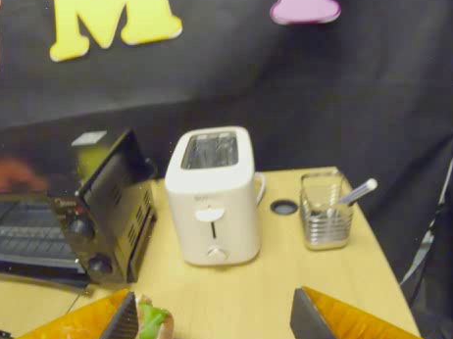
The white toaster at (215, 195) measures 134 mm across.
From the viewpoint of this photo, the white toaster at (215, 195) is 426 mm away.
From the white toaster at (215, 195) to the utensil at (329, 210) it is 197 mm.
Along the camera's viewing axis, the utensil at (329, 210) is 476 mm out.
